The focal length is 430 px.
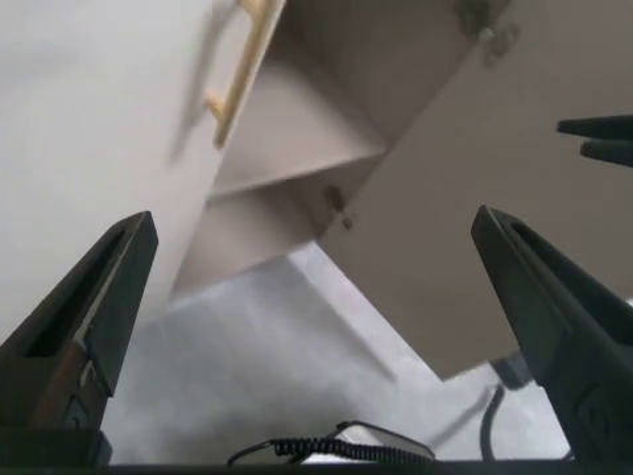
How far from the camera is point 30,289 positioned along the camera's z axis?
45.4cm

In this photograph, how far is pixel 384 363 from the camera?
1.037 meters

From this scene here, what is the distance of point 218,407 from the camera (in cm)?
81.3

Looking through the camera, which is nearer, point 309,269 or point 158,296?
point 158,296

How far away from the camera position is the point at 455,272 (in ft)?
2.630

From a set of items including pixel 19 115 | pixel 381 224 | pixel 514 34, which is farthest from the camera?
pixel 381 224

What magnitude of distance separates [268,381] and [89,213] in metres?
0.591

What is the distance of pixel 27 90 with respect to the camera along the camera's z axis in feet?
0.854

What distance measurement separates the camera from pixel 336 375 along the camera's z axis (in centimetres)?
96.4

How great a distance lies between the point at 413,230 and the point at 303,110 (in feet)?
0.988

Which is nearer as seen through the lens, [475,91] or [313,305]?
[475,91]

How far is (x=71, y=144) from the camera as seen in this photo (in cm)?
32.1

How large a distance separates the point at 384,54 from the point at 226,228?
44.8cm

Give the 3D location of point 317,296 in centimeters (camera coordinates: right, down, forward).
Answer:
(0.0, 14.3, 105.3)

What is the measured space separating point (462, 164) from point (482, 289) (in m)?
0.226

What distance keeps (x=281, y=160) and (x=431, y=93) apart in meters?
0.275

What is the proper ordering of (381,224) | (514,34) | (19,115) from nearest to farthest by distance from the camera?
(19,115) → (514,34) → (381,224)

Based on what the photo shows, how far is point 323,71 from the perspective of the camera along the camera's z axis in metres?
0.842

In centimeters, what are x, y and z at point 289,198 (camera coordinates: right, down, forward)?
(-6.6, -9.2, 101.9)

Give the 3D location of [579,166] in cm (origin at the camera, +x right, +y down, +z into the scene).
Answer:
(35.6, -9.6, 60.9)

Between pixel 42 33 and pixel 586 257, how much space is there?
702 mm

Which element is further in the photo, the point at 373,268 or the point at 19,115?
the point at 373,268

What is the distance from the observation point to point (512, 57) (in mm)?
614
